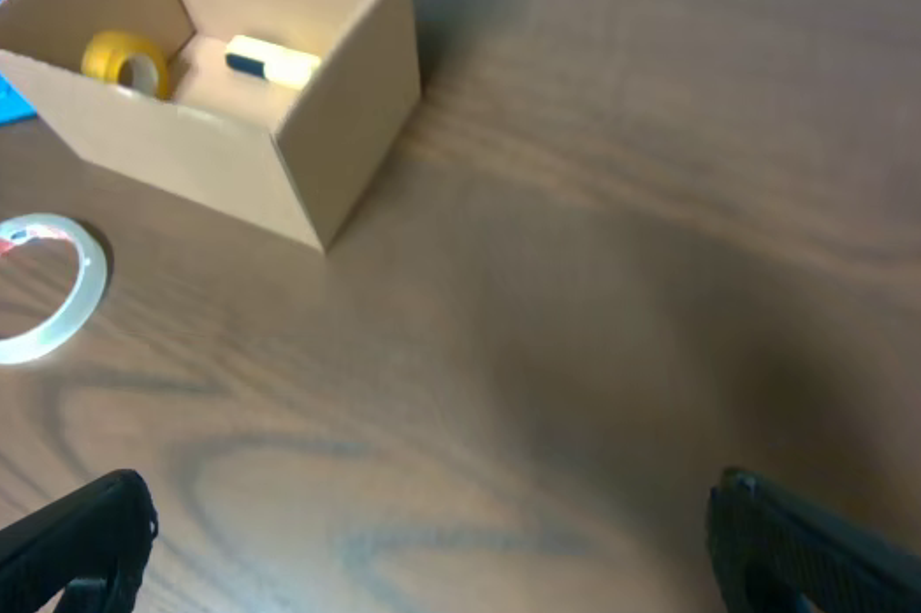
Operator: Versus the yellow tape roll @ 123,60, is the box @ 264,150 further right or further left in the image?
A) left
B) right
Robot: B
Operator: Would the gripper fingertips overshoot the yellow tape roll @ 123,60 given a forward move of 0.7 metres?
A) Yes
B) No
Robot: A
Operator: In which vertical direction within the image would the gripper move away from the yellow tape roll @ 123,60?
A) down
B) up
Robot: A
